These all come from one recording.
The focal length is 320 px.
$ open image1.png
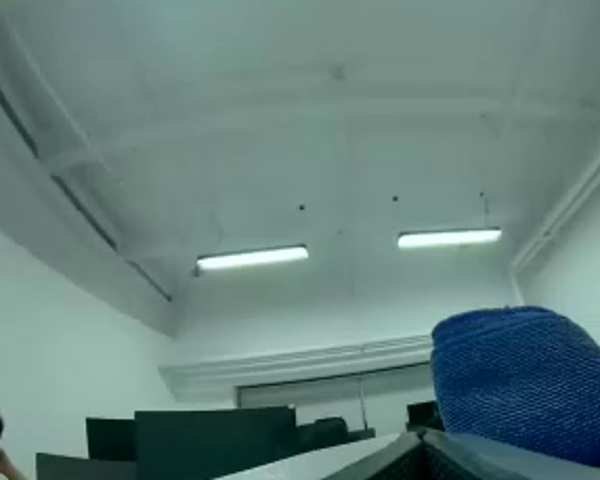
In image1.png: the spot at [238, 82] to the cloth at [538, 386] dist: 288 cm.
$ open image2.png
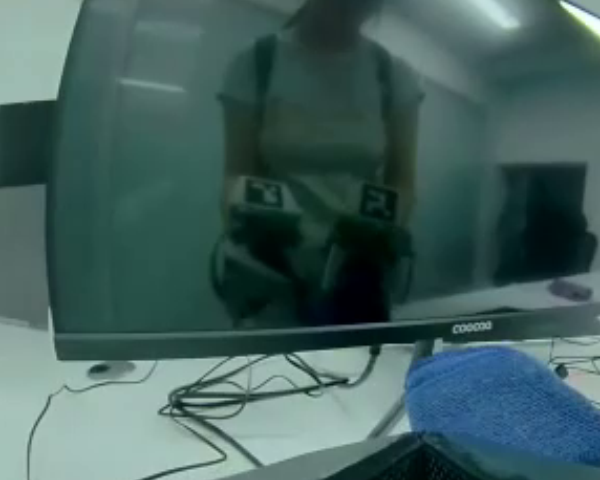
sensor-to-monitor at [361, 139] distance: 22 cm.
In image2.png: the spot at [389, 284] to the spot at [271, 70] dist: 17 cm.
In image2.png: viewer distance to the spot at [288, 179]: 21 cm.
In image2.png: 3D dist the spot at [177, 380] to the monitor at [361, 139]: 34 cm.
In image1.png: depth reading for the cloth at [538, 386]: 7 cm.
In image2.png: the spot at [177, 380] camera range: 37 cm.
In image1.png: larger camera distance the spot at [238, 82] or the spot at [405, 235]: The spot at [405, 235].
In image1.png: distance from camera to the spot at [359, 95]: 258 cm.
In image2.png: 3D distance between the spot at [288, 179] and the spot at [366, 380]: 27 cm.
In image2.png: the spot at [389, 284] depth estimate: 23 cm.
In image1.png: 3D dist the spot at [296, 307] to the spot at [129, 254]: 231 cm.
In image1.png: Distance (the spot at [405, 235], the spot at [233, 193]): 193 cm.
